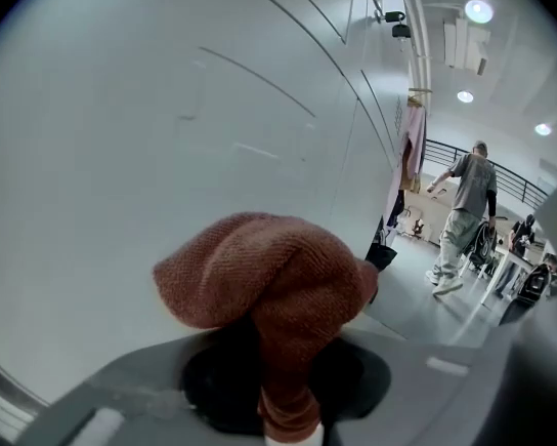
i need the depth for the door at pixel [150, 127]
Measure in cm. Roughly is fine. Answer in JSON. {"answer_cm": 3}
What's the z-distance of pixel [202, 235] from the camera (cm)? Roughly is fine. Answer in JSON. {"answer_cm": 7}
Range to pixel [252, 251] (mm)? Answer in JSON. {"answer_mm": 66}
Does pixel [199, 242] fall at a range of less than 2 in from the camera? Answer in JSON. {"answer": false}
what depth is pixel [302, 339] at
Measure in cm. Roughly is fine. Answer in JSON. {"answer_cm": 6}
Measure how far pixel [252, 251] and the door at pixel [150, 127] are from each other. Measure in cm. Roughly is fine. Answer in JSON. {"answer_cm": 6}
